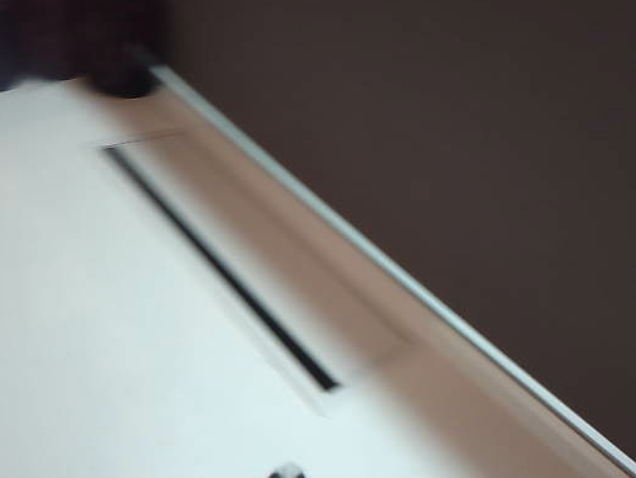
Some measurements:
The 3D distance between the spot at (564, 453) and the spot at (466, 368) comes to 92 millimetres.
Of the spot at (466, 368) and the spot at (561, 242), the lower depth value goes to the spot at (561, 242).
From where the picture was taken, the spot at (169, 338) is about 419 millimetres away.
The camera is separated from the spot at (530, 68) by 360 millimetres.
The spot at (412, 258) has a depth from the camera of 491 millimetres.
